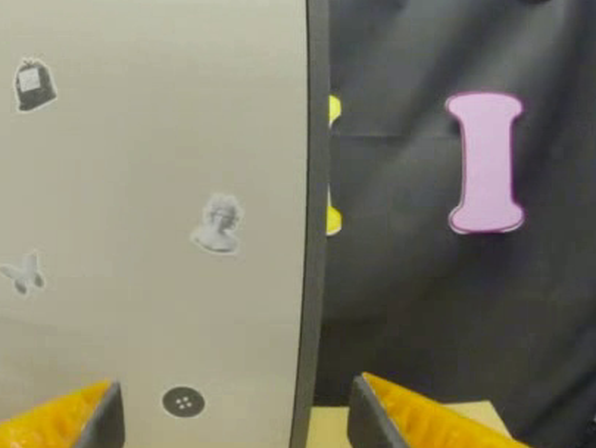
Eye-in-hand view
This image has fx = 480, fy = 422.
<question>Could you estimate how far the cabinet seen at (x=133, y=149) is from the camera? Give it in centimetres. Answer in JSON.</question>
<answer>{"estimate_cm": 26}</answer>
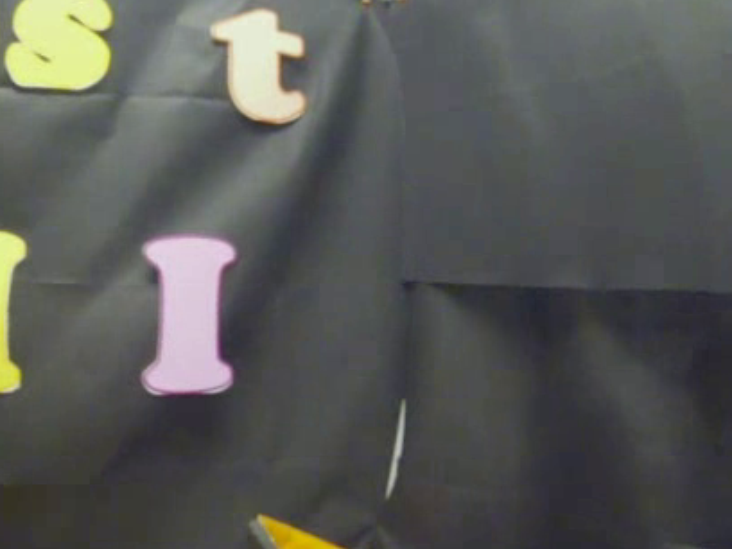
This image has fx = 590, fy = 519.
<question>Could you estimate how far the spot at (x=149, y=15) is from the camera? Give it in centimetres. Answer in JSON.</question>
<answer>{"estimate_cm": 85}</answer>
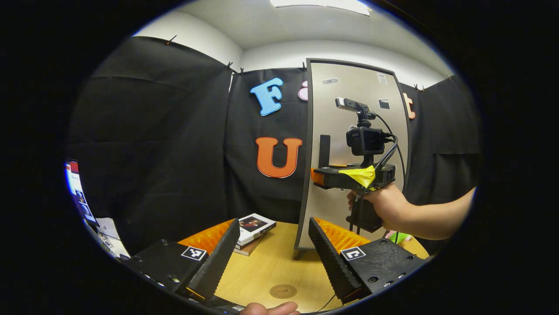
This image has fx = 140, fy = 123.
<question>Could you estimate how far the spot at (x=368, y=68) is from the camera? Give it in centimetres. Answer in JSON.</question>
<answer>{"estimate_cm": 34}</answer>
